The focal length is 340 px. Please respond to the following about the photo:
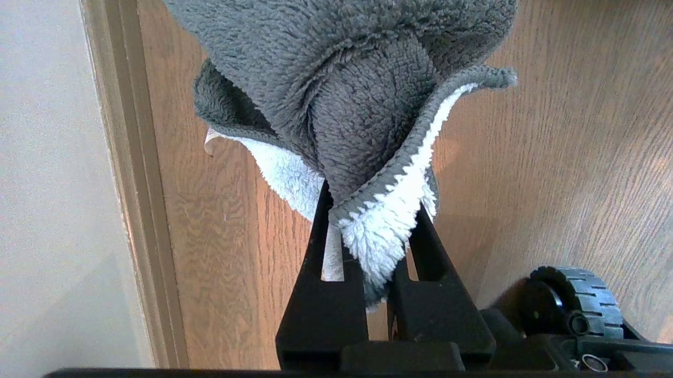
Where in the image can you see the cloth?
[347, 89]

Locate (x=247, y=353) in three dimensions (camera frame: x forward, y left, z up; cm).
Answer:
(62.8, 16.0, -28.9)

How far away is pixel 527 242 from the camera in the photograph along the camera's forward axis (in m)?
0.53

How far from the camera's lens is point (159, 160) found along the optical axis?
0.48 meters

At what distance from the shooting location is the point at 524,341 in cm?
38.8

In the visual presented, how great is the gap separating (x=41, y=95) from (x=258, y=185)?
254mm

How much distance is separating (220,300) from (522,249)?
1.627 ft

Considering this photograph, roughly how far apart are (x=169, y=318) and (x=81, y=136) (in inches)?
12.94

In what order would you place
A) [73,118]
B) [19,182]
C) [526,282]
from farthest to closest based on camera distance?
[526,282], [73,118], [19,182]

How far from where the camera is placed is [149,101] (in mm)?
439

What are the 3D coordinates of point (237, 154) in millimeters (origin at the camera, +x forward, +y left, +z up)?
(474, 134, 57)

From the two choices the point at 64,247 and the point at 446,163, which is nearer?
the point at 64,247

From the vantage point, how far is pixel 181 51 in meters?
0.42

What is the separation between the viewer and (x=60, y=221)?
1.109 ft

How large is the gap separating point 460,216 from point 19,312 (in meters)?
0.51

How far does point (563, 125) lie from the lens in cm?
45.1

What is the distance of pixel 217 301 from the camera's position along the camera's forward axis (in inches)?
22.86

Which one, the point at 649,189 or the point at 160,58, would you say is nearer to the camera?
the point at 160,58
